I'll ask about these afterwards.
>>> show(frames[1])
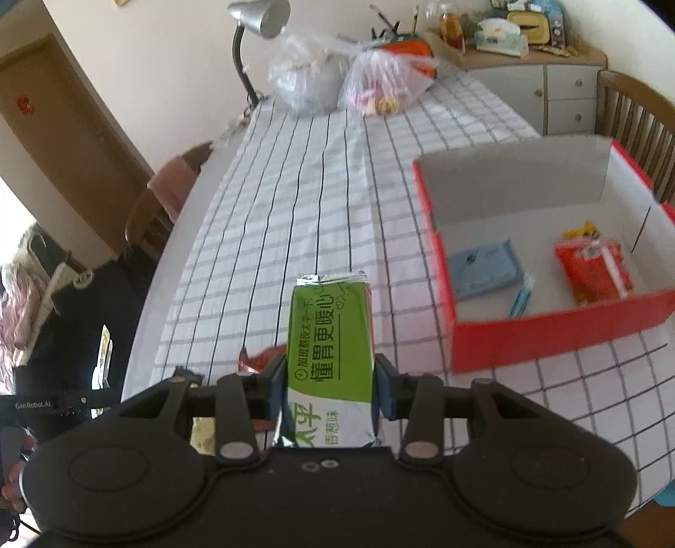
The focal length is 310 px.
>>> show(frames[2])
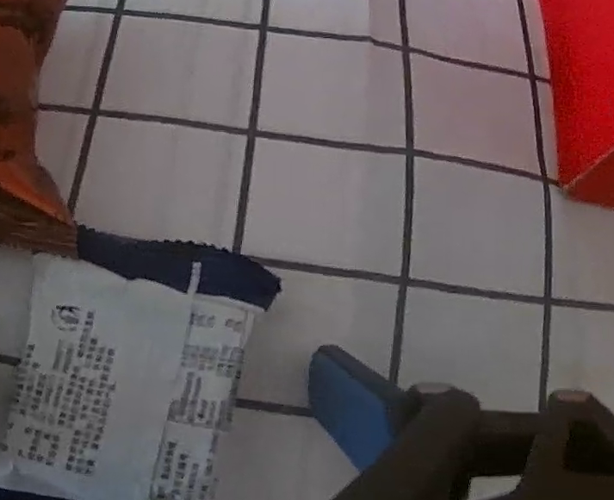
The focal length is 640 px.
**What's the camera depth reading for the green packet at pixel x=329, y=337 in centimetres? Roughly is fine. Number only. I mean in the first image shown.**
13

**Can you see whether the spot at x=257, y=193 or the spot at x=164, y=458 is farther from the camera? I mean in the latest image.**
spot at x=257, y=193

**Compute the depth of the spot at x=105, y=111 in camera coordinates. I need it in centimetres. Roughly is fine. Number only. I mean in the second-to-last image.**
180

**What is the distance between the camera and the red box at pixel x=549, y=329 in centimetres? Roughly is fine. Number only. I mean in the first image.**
19

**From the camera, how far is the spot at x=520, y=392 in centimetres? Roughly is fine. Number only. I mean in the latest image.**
18

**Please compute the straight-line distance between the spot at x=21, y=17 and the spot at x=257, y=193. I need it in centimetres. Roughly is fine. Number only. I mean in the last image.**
8

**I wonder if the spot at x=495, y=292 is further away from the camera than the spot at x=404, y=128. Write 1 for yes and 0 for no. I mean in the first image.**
0

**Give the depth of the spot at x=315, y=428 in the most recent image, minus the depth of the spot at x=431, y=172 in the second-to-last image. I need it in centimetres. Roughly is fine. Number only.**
-17

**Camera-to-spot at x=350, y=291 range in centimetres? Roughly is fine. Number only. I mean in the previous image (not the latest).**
14

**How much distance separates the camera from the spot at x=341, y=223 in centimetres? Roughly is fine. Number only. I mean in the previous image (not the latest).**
46

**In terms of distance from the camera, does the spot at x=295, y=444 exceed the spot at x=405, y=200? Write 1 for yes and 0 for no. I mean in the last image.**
0

